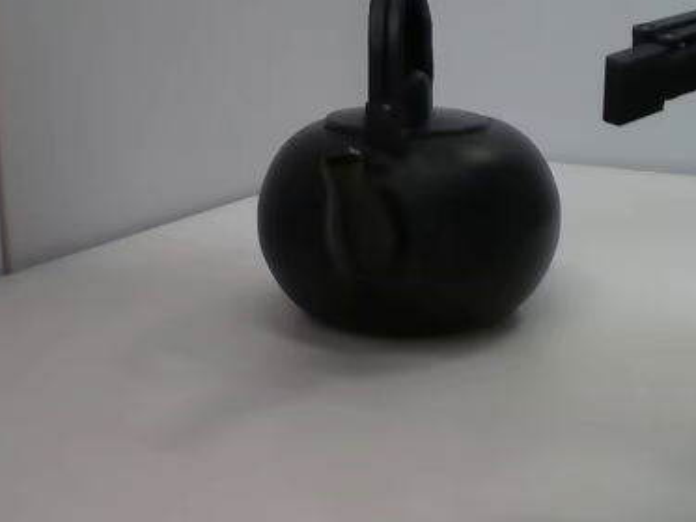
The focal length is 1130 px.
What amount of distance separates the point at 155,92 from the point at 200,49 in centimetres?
4.7

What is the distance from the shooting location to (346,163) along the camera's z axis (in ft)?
1.330

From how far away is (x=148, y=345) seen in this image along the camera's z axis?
488mm

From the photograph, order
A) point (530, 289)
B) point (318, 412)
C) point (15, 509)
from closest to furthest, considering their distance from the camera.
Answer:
1. point (15, 509)
2. point (318, 412)
3. point (530, 289)

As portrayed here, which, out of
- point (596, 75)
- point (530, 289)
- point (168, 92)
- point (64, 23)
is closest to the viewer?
point (530, 289)

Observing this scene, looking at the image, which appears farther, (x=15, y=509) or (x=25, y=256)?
(x=25, y=256)

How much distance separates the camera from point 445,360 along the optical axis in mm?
467

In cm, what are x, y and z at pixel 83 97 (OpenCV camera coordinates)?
(-14.4, -8.9, 61.8)

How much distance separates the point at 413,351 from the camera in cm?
47.7

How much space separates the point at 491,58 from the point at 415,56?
380mm

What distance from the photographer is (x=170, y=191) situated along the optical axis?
69.1 centimetres

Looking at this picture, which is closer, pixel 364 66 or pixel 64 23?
pixel 64 23

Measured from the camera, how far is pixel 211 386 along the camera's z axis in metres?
0.443

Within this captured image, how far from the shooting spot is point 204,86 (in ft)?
2.303

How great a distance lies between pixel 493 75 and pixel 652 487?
1.827 ft

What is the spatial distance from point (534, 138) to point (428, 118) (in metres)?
0.394

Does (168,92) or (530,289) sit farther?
(168,92)

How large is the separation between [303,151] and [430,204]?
0.068 metres

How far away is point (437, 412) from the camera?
0.415 metres

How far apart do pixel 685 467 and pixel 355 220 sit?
147 millimetres

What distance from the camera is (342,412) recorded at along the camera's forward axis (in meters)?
0.416

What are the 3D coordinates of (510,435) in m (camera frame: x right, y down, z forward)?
(0.056, 0.061, 0.396)

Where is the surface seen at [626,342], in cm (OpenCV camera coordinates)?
(11.9, 3.5, 48.6)
